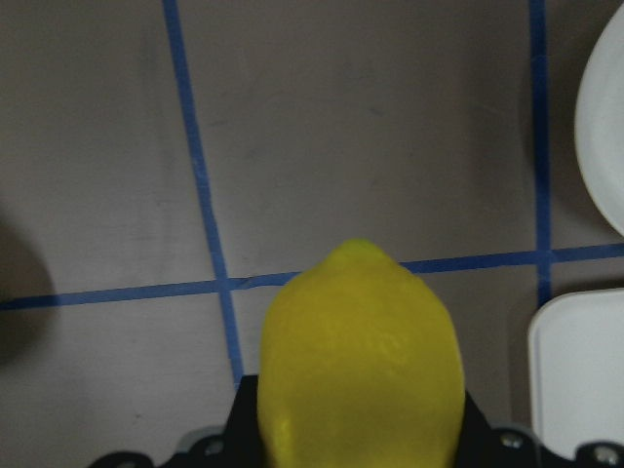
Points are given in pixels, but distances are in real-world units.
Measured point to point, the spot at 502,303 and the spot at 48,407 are 38.5cm apart.
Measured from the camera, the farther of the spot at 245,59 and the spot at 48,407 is the spot at 48,407.
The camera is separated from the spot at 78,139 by 33.0cm.
